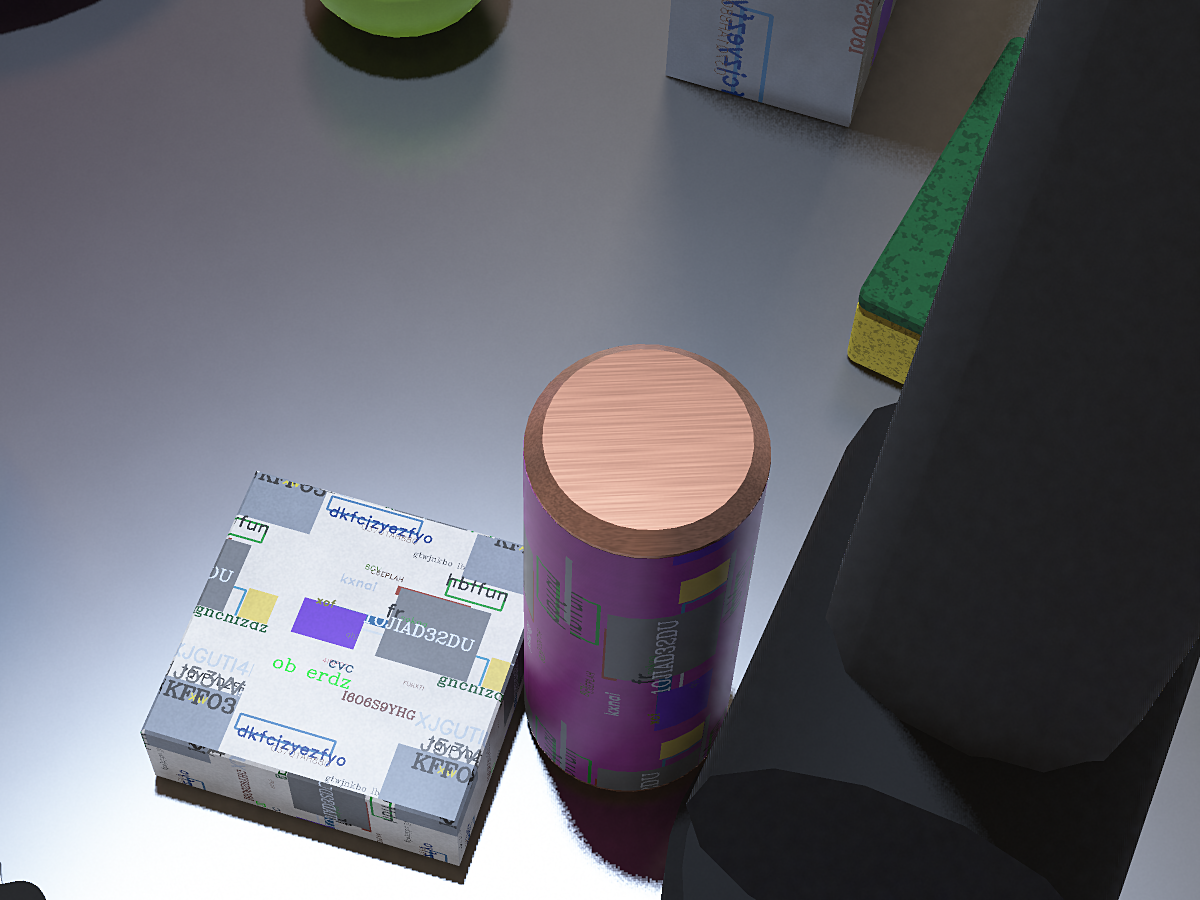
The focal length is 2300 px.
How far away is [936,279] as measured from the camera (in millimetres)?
634

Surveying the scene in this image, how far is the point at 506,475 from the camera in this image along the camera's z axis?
2.089 ft

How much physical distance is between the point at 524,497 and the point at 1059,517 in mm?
189

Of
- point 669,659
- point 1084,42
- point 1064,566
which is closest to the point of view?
point 1084,42

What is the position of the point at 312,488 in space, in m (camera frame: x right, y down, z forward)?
(-0.075, 0.010, 0.600)

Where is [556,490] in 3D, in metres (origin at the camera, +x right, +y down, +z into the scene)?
(-0.009, 0.008, 0.481)

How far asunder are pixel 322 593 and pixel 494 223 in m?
0.147

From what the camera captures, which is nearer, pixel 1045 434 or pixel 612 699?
pixel 1045 434

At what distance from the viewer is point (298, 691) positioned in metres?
0.570

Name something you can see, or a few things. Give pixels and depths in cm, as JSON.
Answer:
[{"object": "box", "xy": [347, 668], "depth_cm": 57.4}]

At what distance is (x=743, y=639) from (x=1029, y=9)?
24.5 cm

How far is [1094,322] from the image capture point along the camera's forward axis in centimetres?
29.3

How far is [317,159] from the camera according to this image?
692 mm

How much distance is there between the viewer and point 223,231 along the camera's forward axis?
677 millimetres

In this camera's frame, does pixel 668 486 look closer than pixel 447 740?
Yes

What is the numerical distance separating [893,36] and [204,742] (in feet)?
1.050

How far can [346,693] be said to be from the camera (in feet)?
1.871

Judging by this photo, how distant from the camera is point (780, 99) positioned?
2.305 ft
